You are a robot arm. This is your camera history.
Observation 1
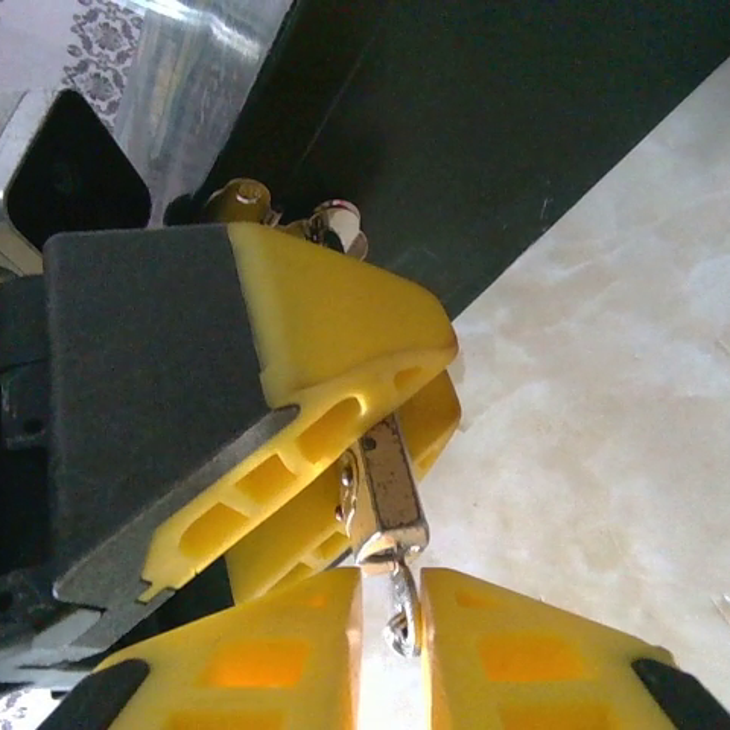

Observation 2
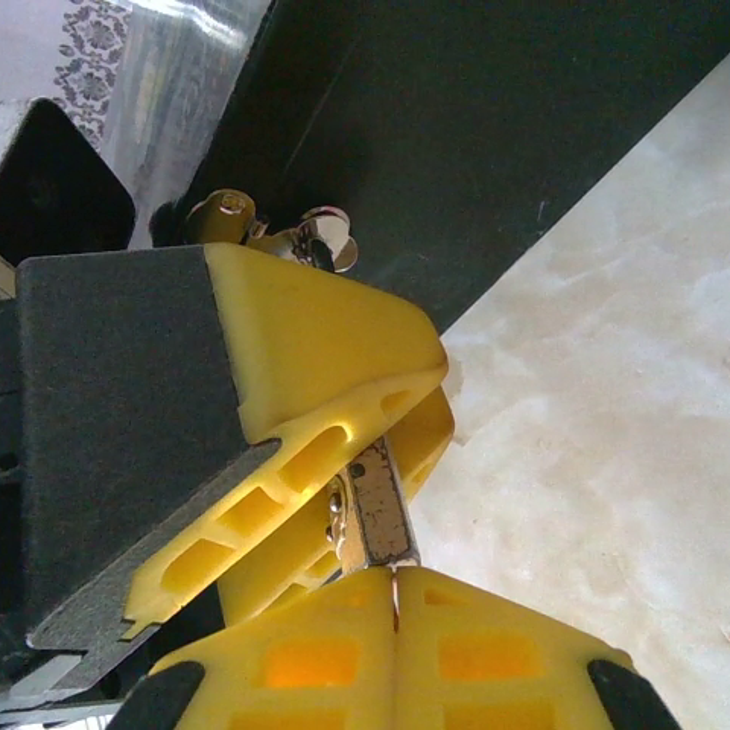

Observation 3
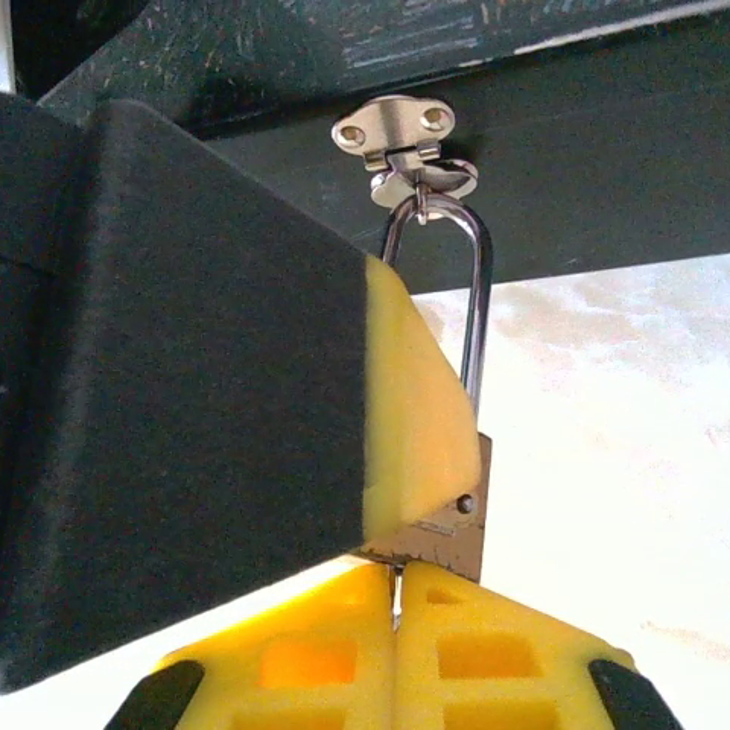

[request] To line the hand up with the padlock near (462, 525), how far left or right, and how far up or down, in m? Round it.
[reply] right: 0.01 and up: 0.01
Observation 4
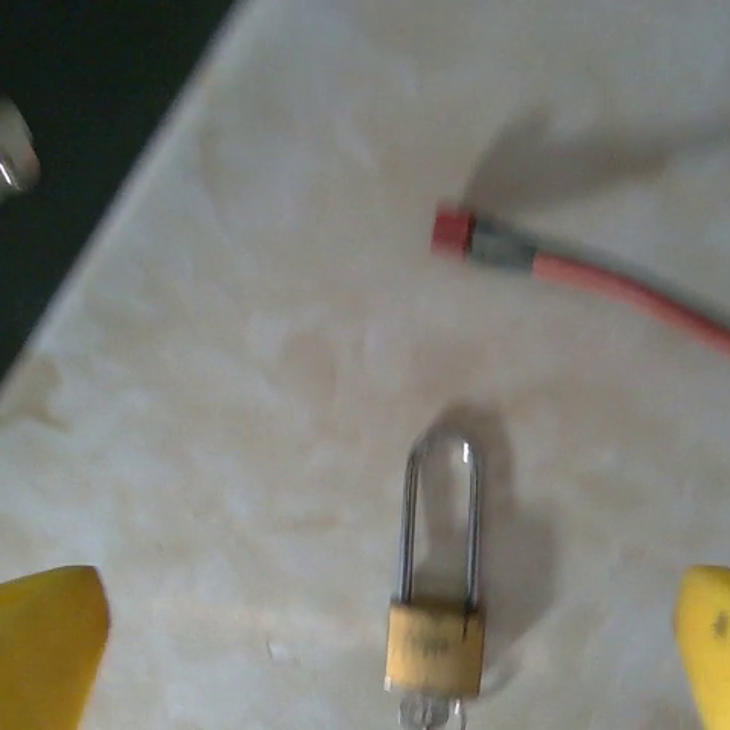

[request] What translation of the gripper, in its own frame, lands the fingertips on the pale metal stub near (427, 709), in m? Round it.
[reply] right: 0.01, down: 0.11 and forward: 0.06
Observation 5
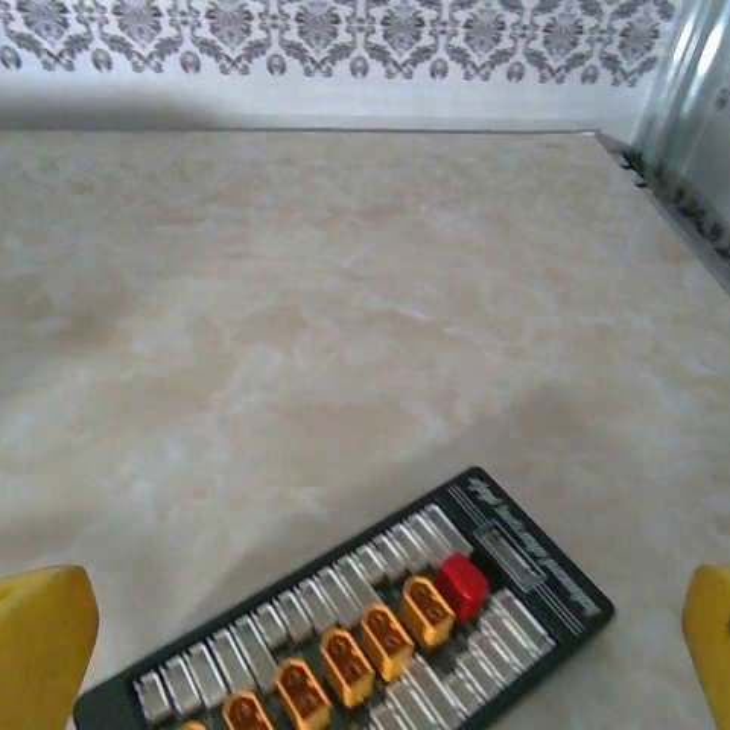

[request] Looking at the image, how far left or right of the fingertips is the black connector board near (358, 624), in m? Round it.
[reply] left: 0.01
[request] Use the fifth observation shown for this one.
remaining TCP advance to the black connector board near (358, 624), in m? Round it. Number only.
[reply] 0.06
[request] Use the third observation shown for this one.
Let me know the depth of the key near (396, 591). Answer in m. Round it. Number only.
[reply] 0.08
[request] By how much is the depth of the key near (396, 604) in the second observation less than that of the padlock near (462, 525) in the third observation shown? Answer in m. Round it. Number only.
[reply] 0.02
